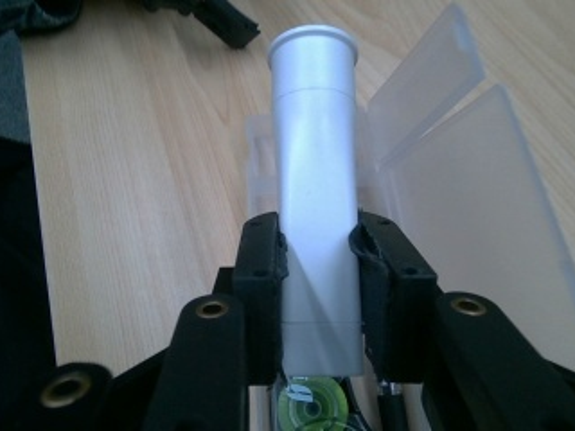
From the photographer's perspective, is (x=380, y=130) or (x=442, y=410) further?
(x=380, y=130)

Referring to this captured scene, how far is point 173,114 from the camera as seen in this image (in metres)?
0.254

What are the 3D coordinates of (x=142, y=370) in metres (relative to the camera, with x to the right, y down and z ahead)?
(-0.024, 0.026, 0.065)

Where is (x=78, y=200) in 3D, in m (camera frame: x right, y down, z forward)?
(-0.125, -0.009, 0.231)

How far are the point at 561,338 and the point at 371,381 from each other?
0.265 ft

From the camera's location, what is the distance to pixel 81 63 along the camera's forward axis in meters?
0.274

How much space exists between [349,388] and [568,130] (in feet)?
0.664

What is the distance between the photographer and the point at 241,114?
0.825ft

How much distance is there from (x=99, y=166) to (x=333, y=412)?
0.192 m

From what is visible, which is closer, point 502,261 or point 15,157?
point 502,261

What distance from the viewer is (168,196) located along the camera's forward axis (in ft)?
0.753

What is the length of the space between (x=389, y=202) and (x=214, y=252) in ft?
0.335

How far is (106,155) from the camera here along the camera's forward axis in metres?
0.242

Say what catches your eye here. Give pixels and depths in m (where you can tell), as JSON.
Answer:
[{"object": "open clear plastic case", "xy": [478, 207]}, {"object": "white plastic tube", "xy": [315, 180], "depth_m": 0.096}]

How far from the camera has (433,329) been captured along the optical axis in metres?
0.071

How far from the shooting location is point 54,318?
20.4 cm

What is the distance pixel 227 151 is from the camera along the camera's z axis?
241 mm

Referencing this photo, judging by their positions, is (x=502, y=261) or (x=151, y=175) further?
(x=151, y=175)
